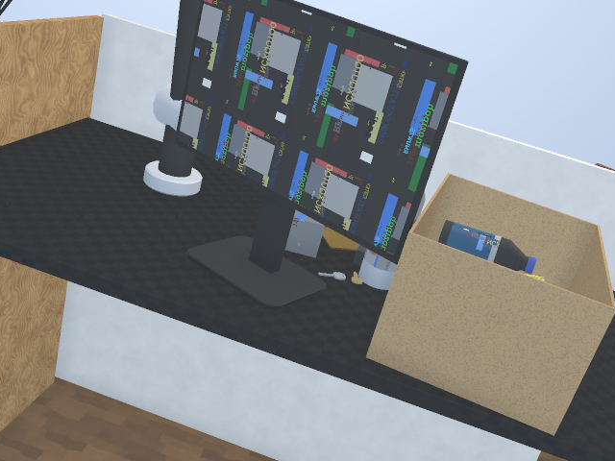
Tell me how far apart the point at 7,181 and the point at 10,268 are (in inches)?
16.46

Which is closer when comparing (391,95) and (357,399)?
(391,95)

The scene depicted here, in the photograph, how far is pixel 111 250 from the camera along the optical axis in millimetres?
1179

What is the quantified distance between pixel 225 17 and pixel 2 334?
1047 millimetres

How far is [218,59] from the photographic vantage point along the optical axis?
3.946ft

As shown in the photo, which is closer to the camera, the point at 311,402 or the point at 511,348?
the point at 511,348

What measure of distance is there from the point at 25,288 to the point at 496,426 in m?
1.266

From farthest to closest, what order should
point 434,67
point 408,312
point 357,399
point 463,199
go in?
point 357,399, point 463,199, point 408,312, point 434,67

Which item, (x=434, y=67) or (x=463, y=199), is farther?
(x=463, y=199)

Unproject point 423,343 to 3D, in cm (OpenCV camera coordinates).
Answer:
(17.5, 17.1, 103.2)

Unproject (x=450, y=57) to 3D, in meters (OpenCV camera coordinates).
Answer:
(0.198, -0.240, 0.945)

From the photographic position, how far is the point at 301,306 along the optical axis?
3.824 ft

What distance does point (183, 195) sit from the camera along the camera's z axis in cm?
146.8

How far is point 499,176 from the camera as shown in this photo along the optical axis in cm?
163.2

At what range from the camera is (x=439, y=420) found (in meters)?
1.889

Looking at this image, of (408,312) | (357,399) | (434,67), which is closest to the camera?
(434,67)

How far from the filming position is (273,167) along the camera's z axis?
116.9 cm

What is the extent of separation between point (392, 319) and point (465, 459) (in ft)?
3.471

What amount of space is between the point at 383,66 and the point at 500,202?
0.451m

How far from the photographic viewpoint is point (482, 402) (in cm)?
102.8

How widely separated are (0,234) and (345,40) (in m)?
0.640

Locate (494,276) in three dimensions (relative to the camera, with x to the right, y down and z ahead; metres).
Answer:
(0.264, 0.065, 0.964)

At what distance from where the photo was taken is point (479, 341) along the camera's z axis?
3.284 ft
